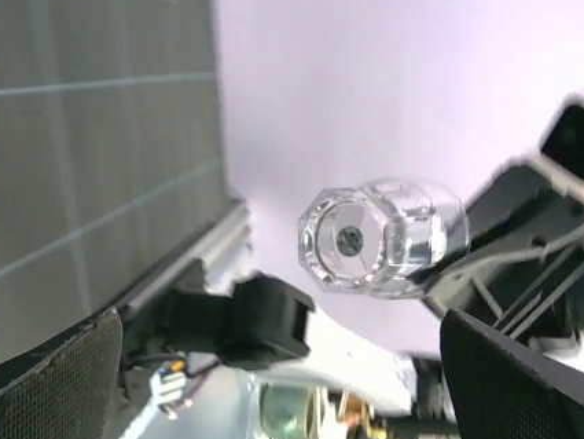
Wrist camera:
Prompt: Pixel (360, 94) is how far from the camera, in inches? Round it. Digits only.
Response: 29

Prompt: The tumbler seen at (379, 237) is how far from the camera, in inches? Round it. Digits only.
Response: 8

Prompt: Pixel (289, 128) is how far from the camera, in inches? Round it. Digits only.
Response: 30

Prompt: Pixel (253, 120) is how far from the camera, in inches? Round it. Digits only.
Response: 31

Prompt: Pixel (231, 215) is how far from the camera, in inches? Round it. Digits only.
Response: 30

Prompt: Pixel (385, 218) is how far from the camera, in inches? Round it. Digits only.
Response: 9

